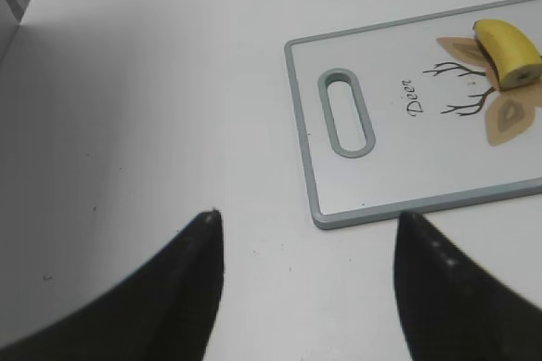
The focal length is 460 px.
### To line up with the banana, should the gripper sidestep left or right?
right

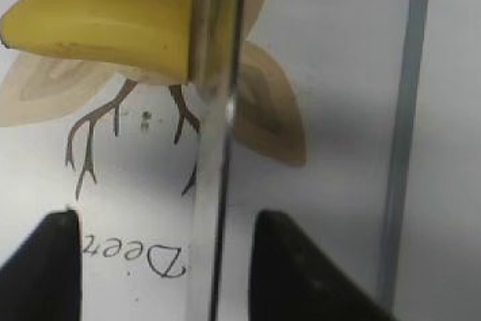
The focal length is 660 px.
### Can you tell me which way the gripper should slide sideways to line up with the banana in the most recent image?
left

